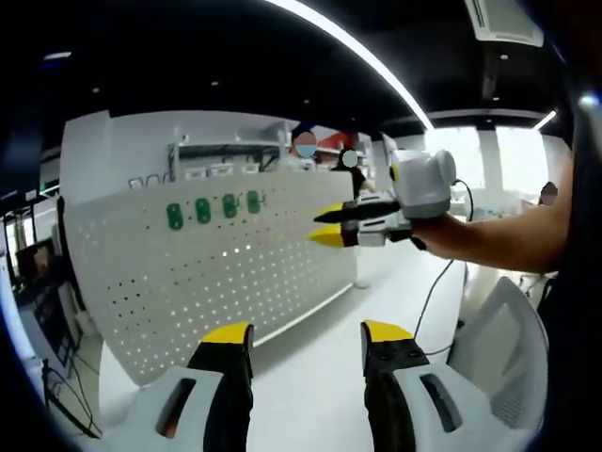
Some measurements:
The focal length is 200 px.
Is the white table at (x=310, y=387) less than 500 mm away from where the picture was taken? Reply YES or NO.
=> YES
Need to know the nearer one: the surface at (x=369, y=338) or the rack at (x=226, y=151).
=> the surface at (x=369, y=338)
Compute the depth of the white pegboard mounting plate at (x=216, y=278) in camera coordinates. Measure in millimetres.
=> 337 mm
